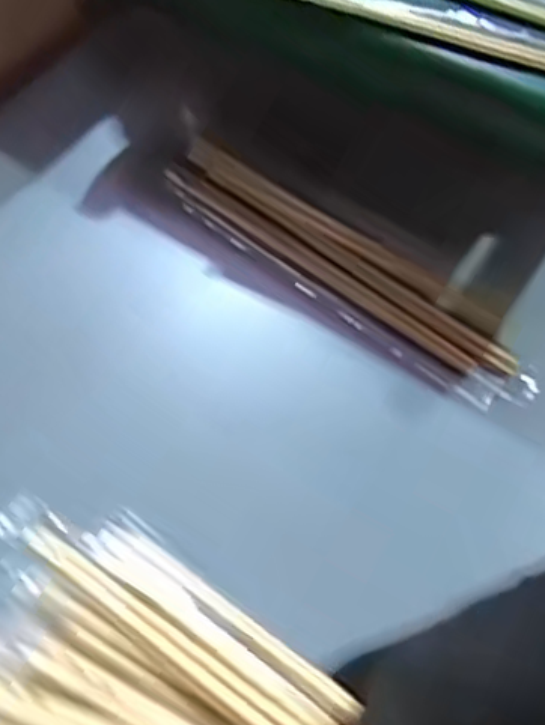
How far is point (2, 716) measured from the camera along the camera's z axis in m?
0.286

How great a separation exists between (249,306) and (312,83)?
0.460 ft

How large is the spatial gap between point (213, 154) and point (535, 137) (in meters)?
0.211

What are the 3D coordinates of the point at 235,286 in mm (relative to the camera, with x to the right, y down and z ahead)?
(-21, -46, 535)

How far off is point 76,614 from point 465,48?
33.8cm

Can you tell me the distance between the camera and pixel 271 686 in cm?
32.4

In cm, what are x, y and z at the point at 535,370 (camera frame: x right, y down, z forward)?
(20.0, 0.6, 67.4)

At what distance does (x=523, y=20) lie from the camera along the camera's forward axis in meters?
0.478

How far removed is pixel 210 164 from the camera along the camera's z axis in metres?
0.578

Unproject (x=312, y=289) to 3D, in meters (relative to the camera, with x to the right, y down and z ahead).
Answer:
(0.024, -0.044, 0.534)

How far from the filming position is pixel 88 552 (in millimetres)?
353

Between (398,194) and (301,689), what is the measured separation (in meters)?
0.365

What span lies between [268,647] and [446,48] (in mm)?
317

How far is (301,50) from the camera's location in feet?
1.695

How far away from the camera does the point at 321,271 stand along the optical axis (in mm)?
544

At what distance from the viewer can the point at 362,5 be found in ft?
1.612

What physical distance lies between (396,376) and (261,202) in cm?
14.7

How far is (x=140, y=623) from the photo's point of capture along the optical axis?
1.094ft
